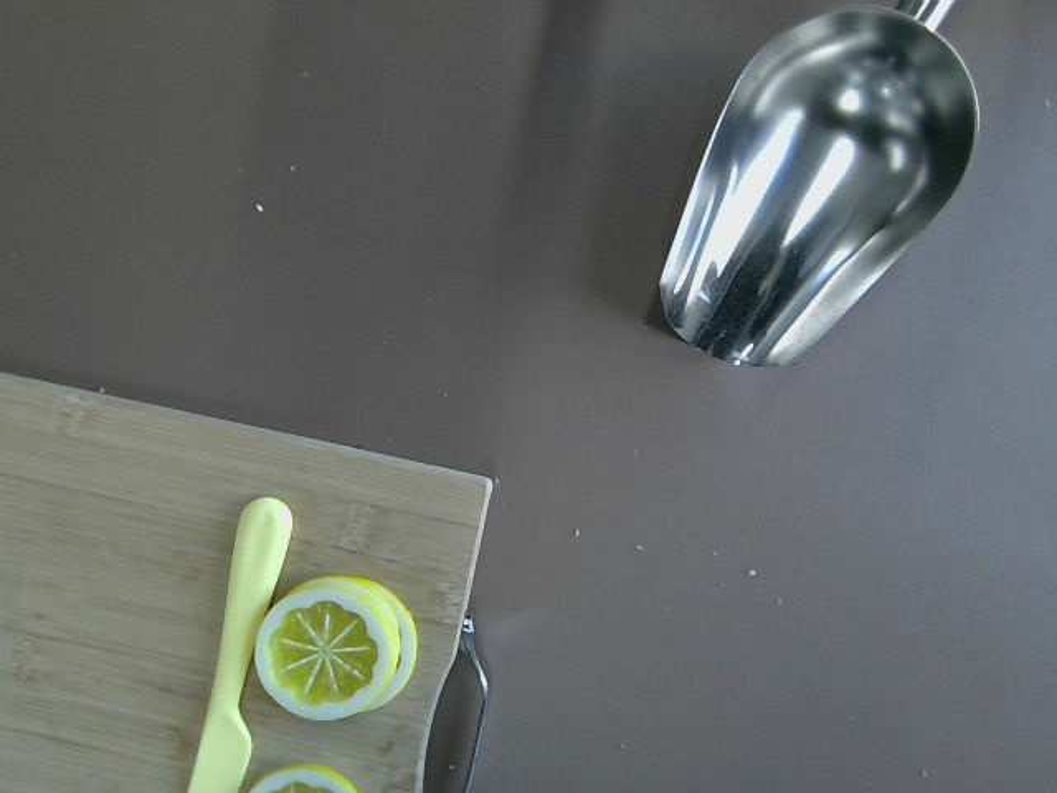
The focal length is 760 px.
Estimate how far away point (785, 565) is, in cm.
34.5
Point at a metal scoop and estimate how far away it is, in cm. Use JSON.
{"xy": [846, 132], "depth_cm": 31.2}
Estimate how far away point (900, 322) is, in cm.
34.0
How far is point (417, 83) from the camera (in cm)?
34.2
